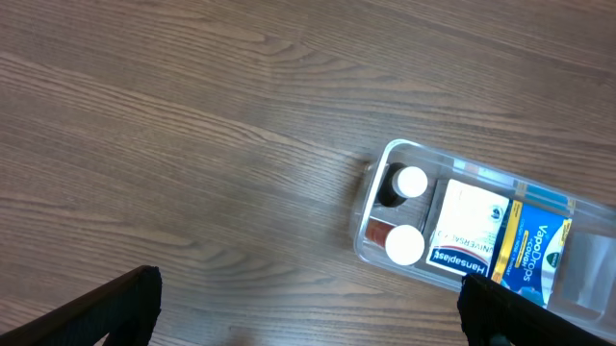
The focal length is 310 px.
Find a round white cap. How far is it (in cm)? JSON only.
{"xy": [405, 245], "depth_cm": 27.1}
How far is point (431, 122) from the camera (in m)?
0.427
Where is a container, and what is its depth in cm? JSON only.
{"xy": [582, 298], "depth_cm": 38.3}
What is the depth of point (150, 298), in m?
0.090
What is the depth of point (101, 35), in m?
0.399
